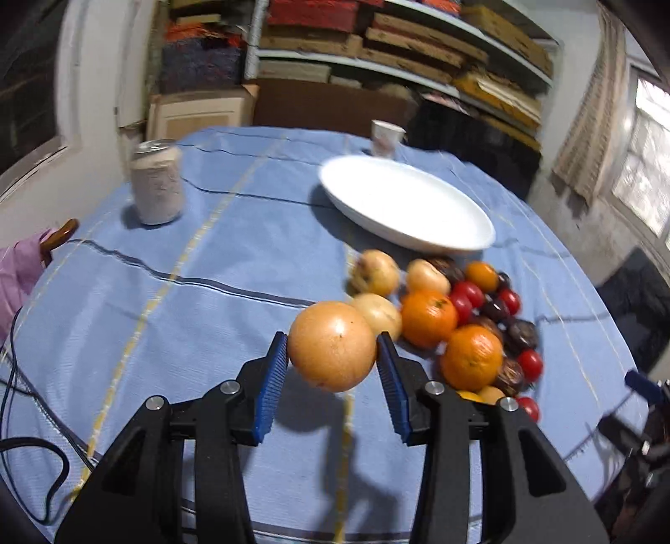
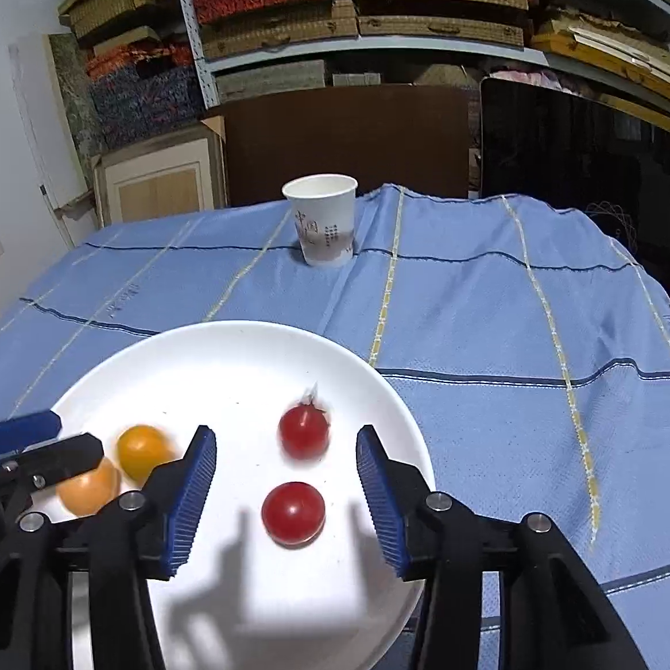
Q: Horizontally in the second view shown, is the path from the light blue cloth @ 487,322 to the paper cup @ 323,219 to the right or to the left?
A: left
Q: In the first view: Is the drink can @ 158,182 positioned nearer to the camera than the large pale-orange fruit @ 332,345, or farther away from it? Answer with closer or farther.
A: farther
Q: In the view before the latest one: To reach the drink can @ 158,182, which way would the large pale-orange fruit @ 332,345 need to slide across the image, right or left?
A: left
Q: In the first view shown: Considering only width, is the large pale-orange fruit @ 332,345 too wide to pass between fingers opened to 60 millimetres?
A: Nope
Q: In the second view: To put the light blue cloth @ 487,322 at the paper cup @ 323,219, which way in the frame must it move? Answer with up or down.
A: up
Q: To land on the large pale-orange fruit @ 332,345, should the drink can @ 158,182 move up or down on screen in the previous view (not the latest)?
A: down
